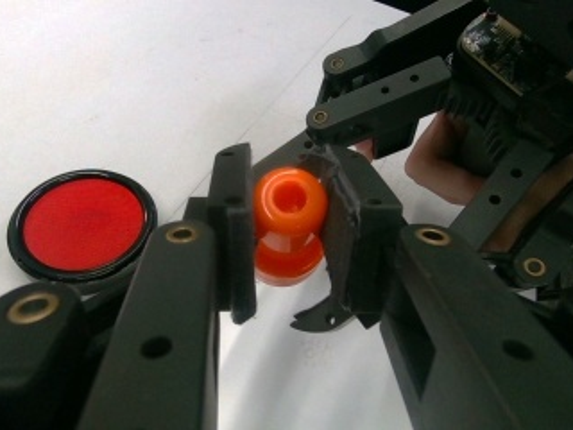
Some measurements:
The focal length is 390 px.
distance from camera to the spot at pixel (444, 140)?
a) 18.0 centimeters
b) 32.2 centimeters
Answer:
a
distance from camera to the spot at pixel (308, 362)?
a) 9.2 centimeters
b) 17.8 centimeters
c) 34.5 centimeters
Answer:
b
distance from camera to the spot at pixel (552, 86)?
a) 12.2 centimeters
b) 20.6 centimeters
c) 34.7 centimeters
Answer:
a
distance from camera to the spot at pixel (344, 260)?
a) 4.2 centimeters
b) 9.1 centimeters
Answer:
b
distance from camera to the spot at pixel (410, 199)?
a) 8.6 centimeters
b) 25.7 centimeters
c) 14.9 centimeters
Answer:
b
